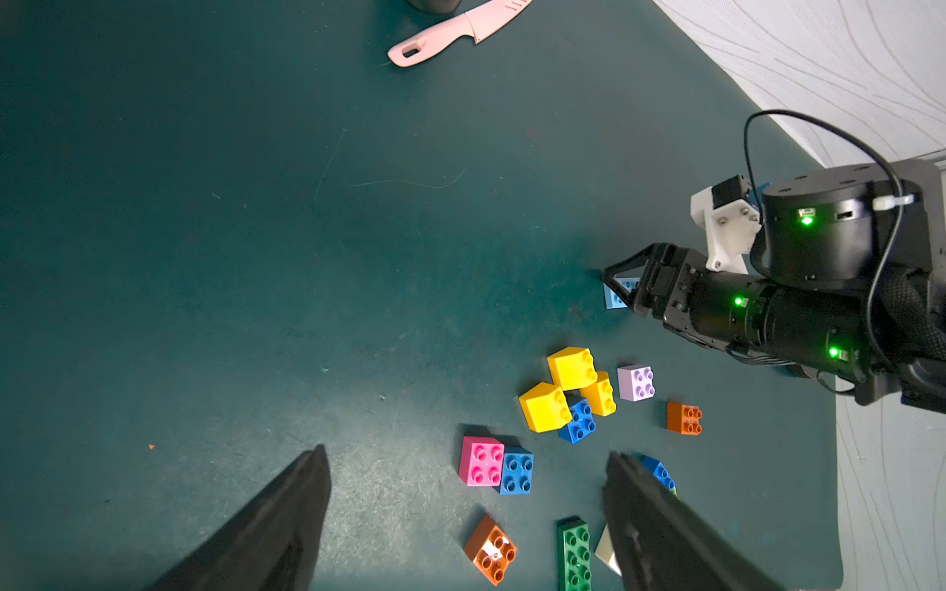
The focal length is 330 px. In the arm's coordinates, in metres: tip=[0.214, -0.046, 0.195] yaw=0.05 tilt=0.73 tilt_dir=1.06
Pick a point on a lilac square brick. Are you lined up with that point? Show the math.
Lilac square brick: at (635, 376)
Where the gripper would land if lowered vertically: (367, 387)
Gap right in the image ≈ 0.279 m
Gap up in the image ≈ -0.004 m
Image right, in the arm's axes = (cos(yaw), sin(yaw)) = (cos(0.05), sin(0.05)) = (0.999, 0.050)
Image up, in the arm's axes = (-sin(yaw), cos(yaw)) = (-0.050, 0.999)
Move = gap right * image right + gap up * image up = 0.279 * (0.999, 0.050) + (-0.004) * (-0.050, 0.999) = (0.279, 0.010) m
Goal = tip + move = (0.214, -0.046) + (0.279, 0.010) = (0.493, -0.036) m
Distance to move = sqrt(0.279^2 + 0.010^2) = 0.279 m
Lined up (within 0.02 m)? 0.279 >= 0.02, so no
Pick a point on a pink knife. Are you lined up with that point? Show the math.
Pink knife: at (481, 21)
Where the gripper would land if lowered vertically: (367, 387)
Gap right in the image ≈ 0.096 m
Gap up in the image ≈ 0.331 m
Image right, in the arm's axes = (cos(yaw), sin(yaw)) = (cos(0.05), sin(0.05)) = (0.999, 0.050)
Image up, in the arm's axes = (-sin(yaw), cos(yaw)) = (-0.050, 0.999)
Move = gap right * image right + gap up * image up = 0.096 * (0.999, 0.050) + 0.331 * (-0.050, 0.999) = (0.079, 0.335) m
Goal = tip + move = (0.214, -0.046) + (0.079, 0.335) = (0.293, 0.289) m
Distance to move = sqrt(0.079^2 + 0.335^2) = 0.344 m
Lined up (within 0.02 m)? 0.344 >= 0.02, so no
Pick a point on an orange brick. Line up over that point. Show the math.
Orange brick: at (490, 550)
Where the gripper would land if lowered vertically: (367, 387)
Gap right in the image ≈ 0.101 m
Gap up in the image ≈ -0.127 m
Image right, in the arm's axes = (cos(yaw), sin(yaw)) = (cos(0.05), sin(0.05)) = (0.999, 0.050)
Image up, in the arm's axes = (-sin(yaw), cos(yaw)) = (-0.050, 0.999)
Move = gap right * image right + gap up * image up = 0.101 * (0.999, 0.050) + (-0.127) * (-0.050, 0.999) = (0.107, -0.122) m
Goal = tip + move = (0.214, -0.046) + (0.107, -0.122) = (0.321, -0.168) m
Distance to move = sqrt(0.107^2 + (-0.122)^2) = 0.162 m
Lined up to begin with (within 0.02 m)? 0.162 >= 0.02, so no
